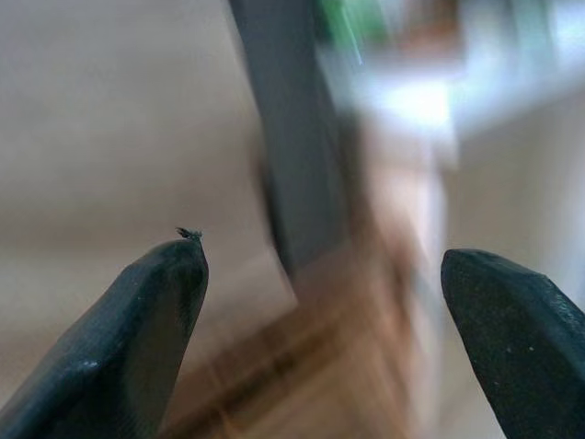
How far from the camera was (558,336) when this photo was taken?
6.1 cm

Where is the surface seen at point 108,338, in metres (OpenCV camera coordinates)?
(-0.030, 0.019, 0.060)

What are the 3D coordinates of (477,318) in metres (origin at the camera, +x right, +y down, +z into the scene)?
(0.042, 0.022, 0.083)

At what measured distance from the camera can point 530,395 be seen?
66 millimetres

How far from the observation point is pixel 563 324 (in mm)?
62

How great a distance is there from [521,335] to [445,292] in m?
0.032

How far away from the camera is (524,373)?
0.067 meters

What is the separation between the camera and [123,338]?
0.060 metres

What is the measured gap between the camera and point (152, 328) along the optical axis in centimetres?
6.8

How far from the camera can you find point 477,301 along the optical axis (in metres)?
0.083

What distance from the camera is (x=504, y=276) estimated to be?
7.7 centimetres

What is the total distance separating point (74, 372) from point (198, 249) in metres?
0.044

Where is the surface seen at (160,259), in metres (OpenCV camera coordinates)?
(-0.028, 0.009, 0.080)

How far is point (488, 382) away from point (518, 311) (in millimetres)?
20

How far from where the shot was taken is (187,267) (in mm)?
85
